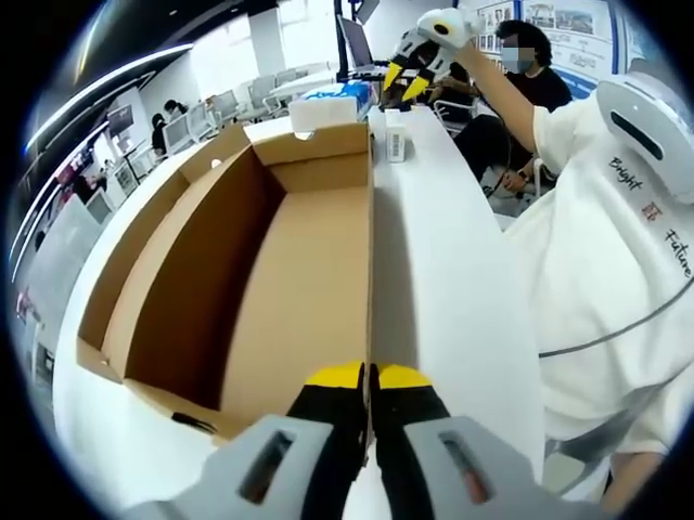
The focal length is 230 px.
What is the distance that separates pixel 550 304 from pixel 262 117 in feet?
9.74

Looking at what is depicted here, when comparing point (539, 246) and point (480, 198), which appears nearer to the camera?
point (539, 246)

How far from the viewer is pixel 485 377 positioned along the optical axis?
148 mm

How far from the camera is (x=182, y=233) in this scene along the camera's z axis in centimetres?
14.9

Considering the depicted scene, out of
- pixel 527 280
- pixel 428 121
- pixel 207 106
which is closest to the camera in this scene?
pixel 527 280

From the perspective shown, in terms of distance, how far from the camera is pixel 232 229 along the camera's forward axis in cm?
21.9

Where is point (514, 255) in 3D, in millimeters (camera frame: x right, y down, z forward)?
(186, -11, 225)

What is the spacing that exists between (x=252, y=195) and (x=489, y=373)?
1.033 feet

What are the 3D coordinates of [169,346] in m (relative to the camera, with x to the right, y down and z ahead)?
(-0.146, 0.064, 0.125)

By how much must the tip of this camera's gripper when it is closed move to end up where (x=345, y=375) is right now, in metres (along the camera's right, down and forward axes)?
(-0.002, -0.004, -0.036)

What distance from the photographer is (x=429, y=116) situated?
1.692 ft

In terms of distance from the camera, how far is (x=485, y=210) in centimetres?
26.5

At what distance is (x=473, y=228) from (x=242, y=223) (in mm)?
272

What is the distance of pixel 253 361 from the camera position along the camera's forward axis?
6.70 inches

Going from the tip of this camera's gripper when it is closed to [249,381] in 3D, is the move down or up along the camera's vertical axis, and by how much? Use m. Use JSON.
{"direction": "down", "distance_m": 0.048}

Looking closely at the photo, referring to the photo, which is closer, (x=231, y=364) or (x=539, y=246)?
(x=231, y=364)

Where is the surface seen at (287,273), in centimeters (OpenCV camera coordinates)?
(-7.0, 0.9, 22.4)

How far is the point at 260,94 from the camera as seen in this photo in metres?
2.25

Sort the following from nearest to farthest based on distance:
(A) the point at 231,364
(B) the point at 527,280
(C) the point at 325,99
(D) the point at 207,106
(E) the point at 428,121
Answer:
1. (A) the point at 231,364
2. (B) the point at 527,280
3. (C) the point at 325,99
4. (E) the point at 428,121
5. (D) the point at 207,106

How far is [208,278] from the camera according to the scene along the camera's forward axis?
184mm

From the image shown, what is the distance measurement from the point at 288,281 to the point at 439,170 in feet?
0.92

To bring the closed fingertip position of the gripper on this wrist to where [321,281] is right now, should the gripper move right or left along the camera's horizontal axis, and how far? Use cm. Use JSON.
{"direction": "left", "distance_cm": 3.1}

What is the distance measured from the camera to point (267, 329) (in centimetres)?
18.8

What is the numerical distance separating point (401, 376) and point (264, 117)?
2.95 meters

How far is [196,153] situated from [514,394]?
0.48 metres

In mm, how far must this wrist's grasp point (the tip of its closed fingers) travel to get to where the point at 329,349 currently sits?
56

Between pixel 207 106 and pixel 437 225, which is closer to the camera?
pixel 437 225
